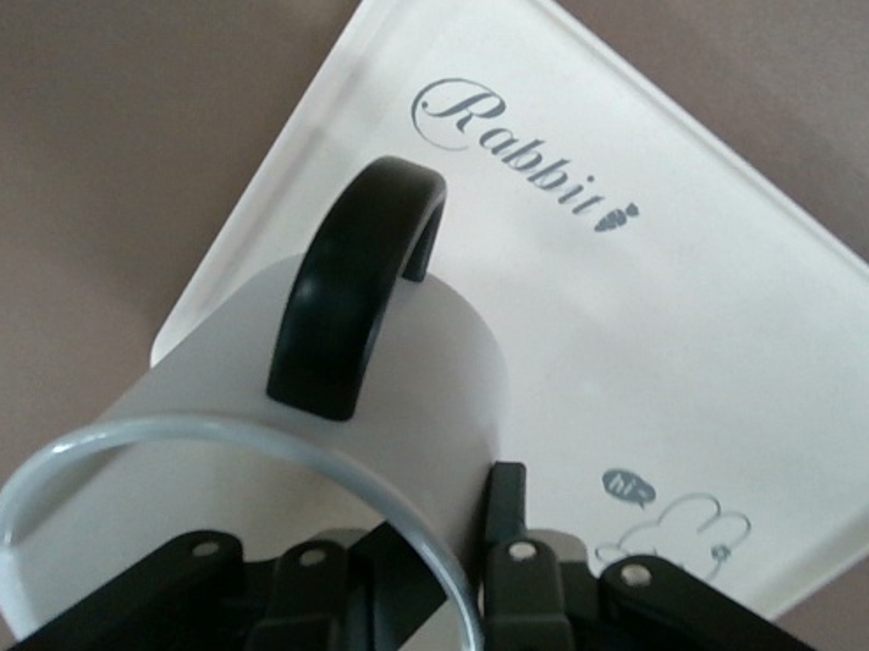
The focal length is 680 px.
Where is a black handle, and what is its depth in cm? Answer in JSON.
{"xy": [375, 238], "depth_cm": 11.0}
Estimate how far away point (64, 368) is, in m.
0.284
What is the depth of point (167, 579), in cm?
10.3
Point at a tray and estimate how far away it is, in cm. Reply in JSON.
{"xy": [737, 409], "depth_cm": 28.6}
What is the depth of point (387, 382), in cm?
12.8
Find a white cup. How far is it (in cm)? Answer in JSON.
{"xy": [104, 488], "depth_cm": 14.8}
